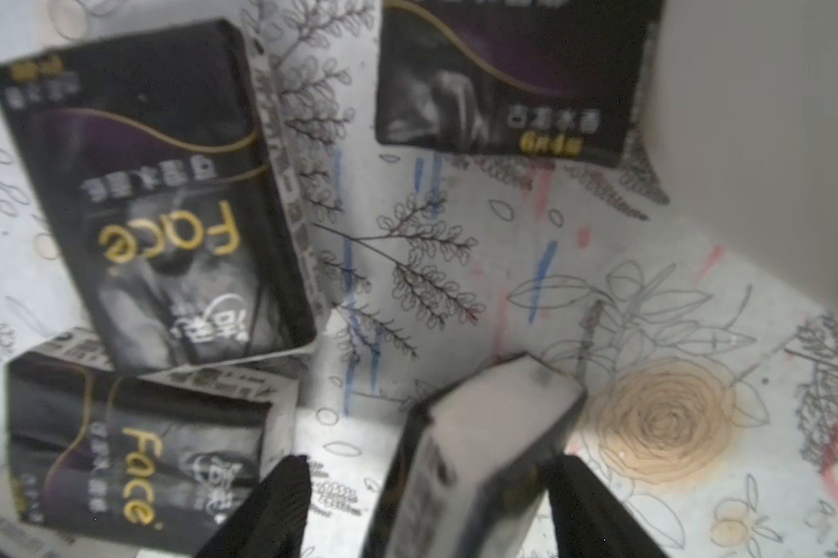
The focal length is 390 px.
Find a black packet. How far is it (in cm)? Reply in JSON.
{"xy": [524, 0], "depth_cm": 6.0}
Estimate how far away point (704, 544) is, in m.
0.118
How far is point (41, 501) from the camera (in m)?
0.096
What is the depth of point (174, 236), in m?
0.074
